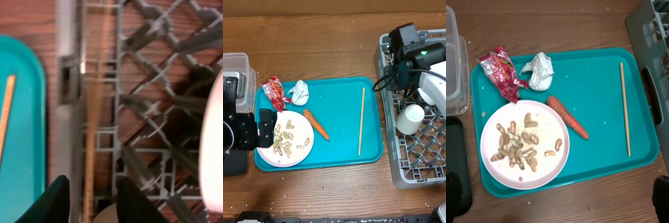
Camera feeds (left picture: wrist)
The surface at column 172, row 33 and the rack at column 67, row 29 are 0.13 m apart.
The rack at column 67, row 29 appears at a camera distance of 0.13 m.
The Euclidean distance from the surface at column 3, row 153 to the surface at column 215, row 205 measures 0.20 m.
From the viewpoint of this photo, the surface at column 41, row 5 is 0.22 m away.
